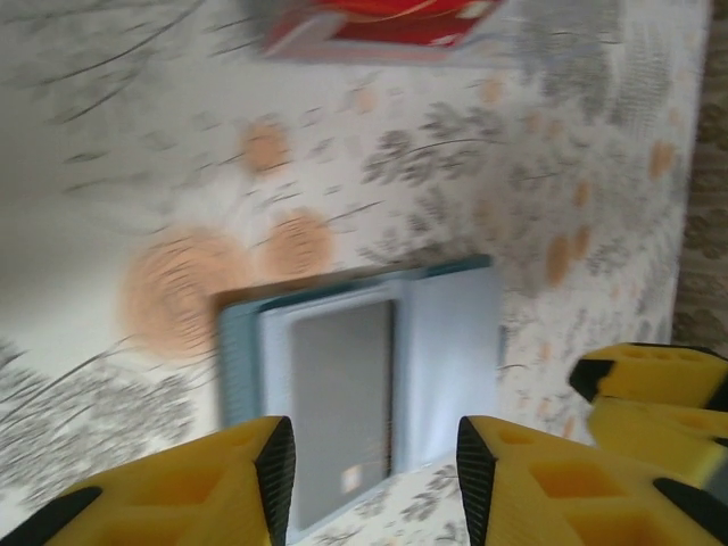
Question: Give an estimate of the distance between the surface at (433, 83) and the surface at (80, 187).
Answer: That's roughly 0.149 m.

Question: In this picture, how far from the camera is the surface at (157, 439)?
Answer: I'd estimate 0.138 m.

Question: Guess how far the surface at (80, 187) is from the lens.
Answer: Approximately 0.114 m.

